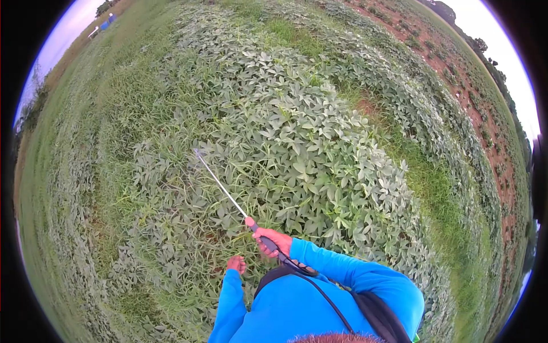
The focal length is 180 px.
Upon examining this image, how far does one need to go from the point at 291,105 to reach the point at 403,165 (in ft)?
3.85

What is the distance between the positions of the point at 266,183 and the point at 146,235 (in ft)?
3.19

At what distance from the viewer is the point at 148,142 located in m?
1.18

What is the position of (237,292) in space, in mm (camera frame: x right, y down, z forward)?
(-143, 400, 516)

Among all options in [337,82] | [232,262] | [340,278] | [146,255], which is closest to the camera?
[340,278]

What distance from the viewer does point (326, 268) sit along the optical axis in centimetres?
42.6

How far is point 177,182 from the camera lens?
3.710ft

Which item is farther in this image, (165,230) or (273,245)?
(165,230)

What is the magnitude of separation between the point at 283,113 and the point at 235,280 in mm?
1068

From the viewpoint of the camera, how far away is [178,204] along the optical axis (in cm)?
107.1

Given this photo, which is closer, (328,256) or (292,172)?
(328,256)

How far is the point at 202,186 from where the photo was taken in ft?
3.69

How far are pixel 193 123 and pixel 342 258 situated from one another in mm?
1410

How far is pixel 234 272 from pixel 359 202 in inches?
36.13

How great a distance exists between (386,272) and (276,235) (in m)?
0.30

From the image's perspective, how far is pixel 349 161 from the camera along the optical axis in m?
1.21

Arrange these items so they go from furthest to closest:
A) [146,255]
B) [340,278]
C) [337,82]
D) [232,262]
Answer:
[337,82] → [146,255] → [232,262] → [340,278]

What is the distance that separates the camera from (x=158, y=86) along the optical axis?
4.397 ft

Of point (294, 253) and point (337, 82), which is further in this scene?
point (337, 82)

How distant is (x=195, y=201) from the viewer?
1.10 meters

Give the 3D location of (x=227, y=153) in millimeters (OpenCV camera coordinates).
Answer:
(-378, -193, 1269)

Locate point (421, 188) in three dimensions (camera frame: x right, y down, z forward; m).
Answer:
(1.468, 0.092, 1.349)

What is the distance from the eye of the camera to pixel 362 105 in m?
1.62
